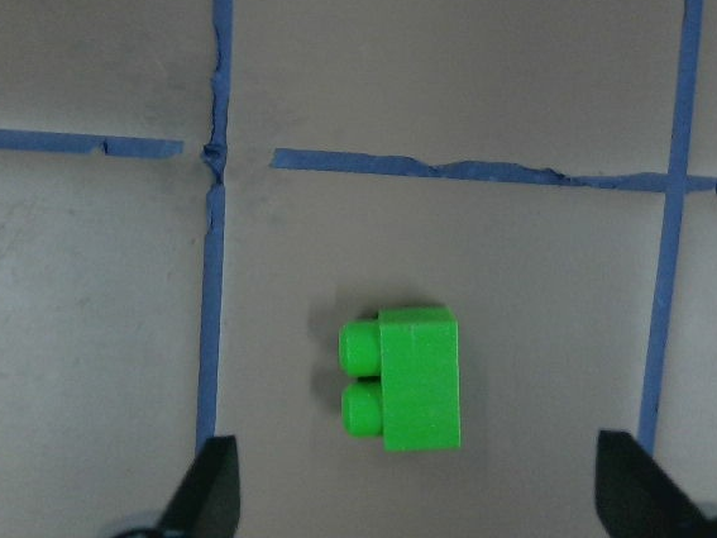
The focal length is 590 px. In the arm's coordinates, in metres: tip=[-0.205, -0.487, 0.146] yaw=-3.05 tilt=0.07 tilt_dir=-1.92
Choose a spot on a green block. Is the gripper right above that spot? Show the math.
Green block: pixel (400, 355)
Where the gripper would land: (388, 344)
Error right in the image: about 0.005 m
Error up in the image: about -0.005 m
Image right, in the arm's axes = (cos(yaw), sin(yaw)) = (cos(-3.05), sin(-3.05)) = (-0.996, -0.091)
Image up, in the arm's axes = (-sin(yaw), cos(yaw)) = (0.091, -0.996)
Move = error right * image right + error up * image up = 0.005 * (-0.996, -0.091) + (-0.005) * (0.091, -0.996) = (-0.005, 0.005) m
Goal = tip + move = (-0.205, -0.487) + (-0.005, 0.005) = (-0.210, -0.482) m
Distance to move = sqrt((-0.005)^2 + 0.005^2) = 0.007 m
Lined up (within 0.02 m)? 0.007 < 0.02, so yes
